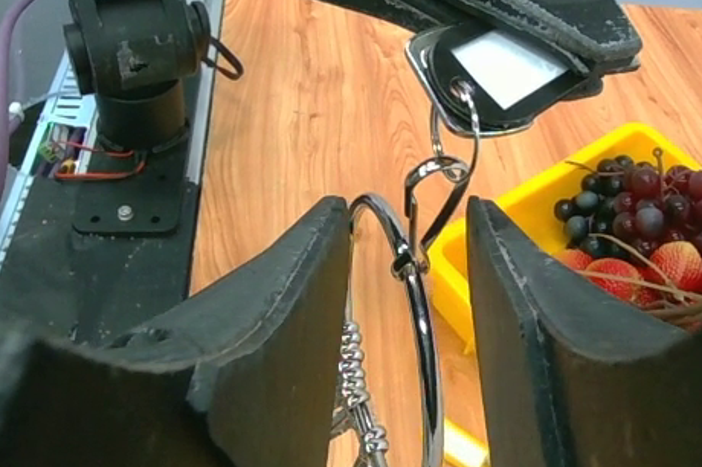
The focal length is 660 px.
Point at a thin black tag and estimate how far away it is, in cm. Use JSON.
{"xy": [504, 67], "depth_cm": 12.1}
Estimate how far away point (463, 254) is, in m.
0.449
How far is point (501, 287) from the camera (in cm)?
10.1
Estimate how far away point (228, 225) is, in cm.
48.1
